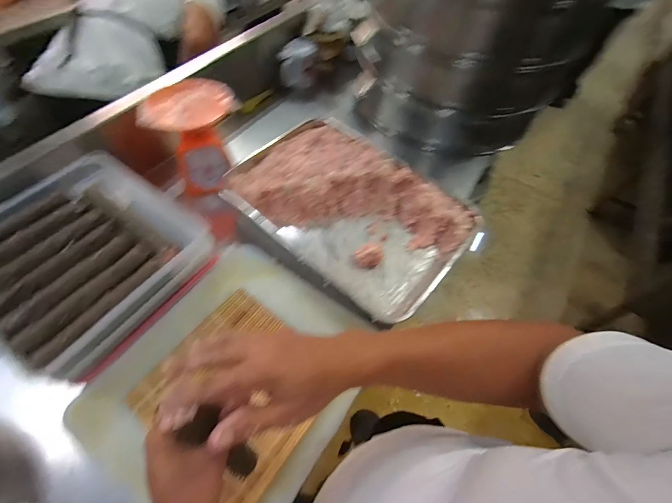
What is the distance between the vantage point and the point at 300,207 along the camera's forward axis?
68.7 centimetres

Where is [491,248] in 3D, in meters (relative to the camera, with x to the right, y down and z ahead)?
(0.813, -0.016, 1.680)

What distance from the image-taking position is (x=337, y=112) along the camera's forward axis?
3.391 feet

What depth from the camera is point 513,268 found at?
1667 mm

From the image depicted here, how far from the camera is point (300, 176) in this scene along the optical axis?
26.73 inches

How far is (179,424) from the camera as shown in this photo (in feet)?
0.908

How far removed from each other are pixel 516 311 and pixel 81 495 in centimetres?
168.9

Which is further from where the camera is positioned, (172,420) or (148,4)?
(148,4)

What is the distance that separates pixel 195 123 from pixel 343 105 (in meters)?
0.532

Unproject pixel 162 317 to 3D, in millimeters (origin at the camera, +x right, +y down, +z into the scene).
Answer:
(-297, 114, 549)

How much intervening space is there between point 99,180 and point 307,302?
44.0 centimetres

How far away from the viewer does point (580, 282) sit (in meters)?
1.633

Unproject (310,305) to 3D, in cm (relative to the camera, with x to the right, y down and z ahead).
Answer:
(-4.7, 9.7, 57.4)

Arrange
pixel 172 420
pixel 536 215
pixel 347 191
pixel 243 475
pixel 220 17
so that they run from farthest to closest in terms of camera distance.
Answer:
pixel 536 215, pixel 220 17, pixel 347 191, pixel 243 475, pixel 172 420

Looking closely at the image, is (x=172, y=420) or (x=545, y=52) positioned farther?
(x=545, y=52)

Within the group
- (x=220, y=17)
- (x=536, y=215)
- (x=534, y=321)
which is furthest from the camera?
(x=536, y=215)

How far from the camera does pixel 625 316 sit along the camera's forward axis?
1130 mm

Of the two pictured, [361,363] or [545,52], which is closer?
[361,363]

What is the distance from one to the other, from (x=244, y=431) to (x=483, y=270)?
161.6 centimetres

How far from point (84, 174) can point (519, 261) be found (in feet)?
5.865

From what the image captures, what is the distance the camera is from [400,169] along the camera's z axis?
70.5cm

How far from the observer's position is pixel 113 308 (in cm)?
47.0

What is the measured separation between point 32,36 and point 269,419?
1.664 m
